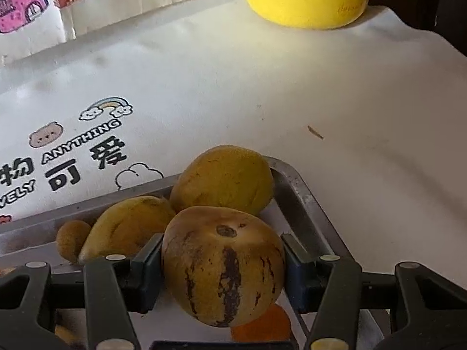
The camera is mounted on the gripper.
Input: Shove the small brown round fruit at pixel (x=71, y=236) toward the large yellow fruit at pixel (x=223, y=260): does it go left or right in this picture?
Output: Right
Input: If this photo were rotated 180 degrees, which side of the large yellow fruit at pixel (x=223, y=260) would the small brown round fruit at pixel (x=71, y=236) be on: left or right?
Output: Right
